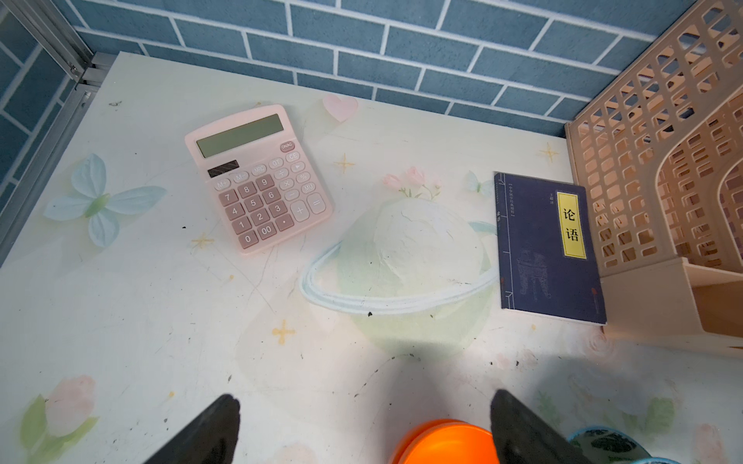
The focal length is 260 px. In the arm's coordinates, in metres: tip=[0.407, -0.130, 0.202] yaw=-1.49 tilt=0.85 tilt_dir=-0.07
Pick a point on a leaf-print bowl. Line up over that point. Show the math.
Leaf-print bowl: at (605, 445)
Where the gripper would land: (333, 369)
Error right in the picture ≈ 0.258 m
Error up in the picture ≈ -0.065 m
Picture right, in the arm's axes = (cos(yaw), sin(yaw)) = (cos(-1.49), sin(-1.49)) = (0.081, -0.997)
Picture up, in the arm's axes = (-sin(yaw), cos(yaw)) = (0.997, 0.081)
Move = error right · picture right + error up · picture up = 0.258 · (0.081, -0.997) + (-0.065) · (0.997, 0.081) = (-0.044, -0.262) m
New position = tip + move = (0.407, -0.130) + (-0.044, -0.262) = (0.363, -0.392) m
Length of the move = √((-0.044)² + (-0.262)²) = 0.266 m
Lined up to begin with (within 0.02 m)? 0.266 ≥ 0.02, so no
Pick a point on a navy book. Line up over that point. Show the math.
Navy book: at (550, 284)
Where the gripper would land: (333, 369)
Error right in the picture ≈ 0.270 m
Error up in the picture ≈ 0.088 m
Picture right, in the arm's axes = (cos(yaw), sin(yaw)) = (cos(-1.49), sin(-1.49)) = (0.081, -0.997)
Picture up, in the arm's axes = (-sin(yaw), cos(yaw)) = (0.997, 0.081)
Move = error right · picture right + error up · picture up = 0.270 · (0.081, -0.997) + 0.088 · (0.997, 0.081) = (0.110, -0.262) m
New position = tip + move = (0.407, -0.130) + (0.110, -0.262) = (0.517, -0.392) m
Length of the move = √(0.110² + (-0.262)²) = 0.284 m
Lined up to begin with (within 0.02 m)? 0.284 ≥ 0.02, so no
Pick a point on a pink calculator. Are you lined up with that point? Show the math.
Pink calculator: at (264, 187)
Where the gripper would land: (333, 369)
Error right in the picture ≈ -0.087 m
Error up in the picture ≈ 0.181 m
Picture right, in the arm's axes = (cos(yaw), sin(yaw)) = (cos(-1.49), sin(-1.49)) = (0.081, -0.997)
Picture up, in the arm's axes = (-sin(yaw), cos(yaw)) = (0.997, 0.081)
Move = error right · picture right + error up · picture up = -0.087 · (0.081, -0.997) + 0.181 · (0.997, 0.081) = (0.173, 0.101) m
New position = tip + move = (0.407, -0.130) + (0.173, 0.101) = (0.580, -0.029) m
Length of the move = √(0.173² + 0.101²) = 0.200 m
Lined up (within 0.02 m)? 0.200 ≥ 0.02, so no
